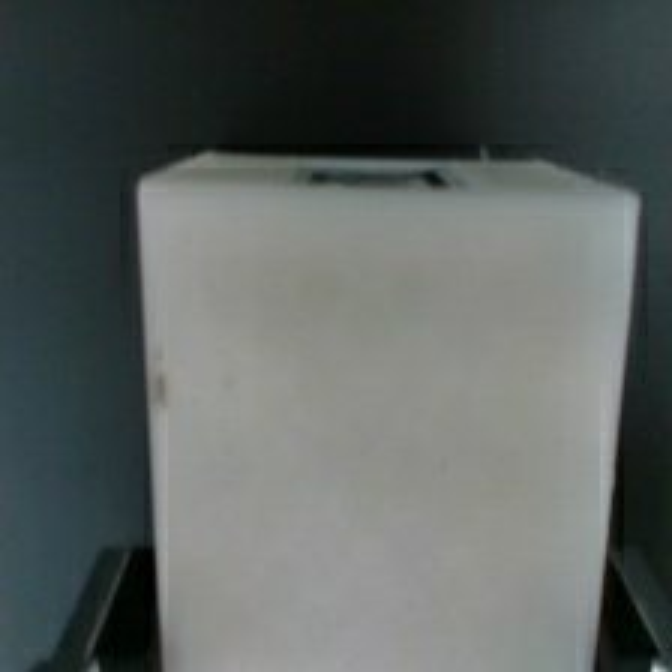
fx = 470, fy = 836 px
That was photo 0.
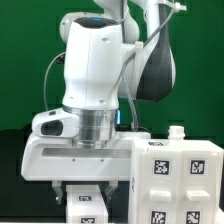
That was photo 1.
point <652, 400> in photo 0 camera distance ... 8.8 cm
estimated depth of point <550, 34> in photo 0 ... 7.9 cm
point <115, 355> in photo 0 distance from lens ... 9.0 cm
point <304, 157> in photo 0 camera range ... 8.4 cm
